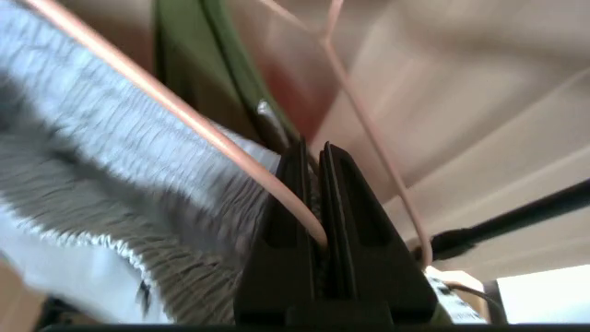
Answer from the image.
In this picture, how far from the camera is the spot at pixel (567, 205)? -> 261 mm
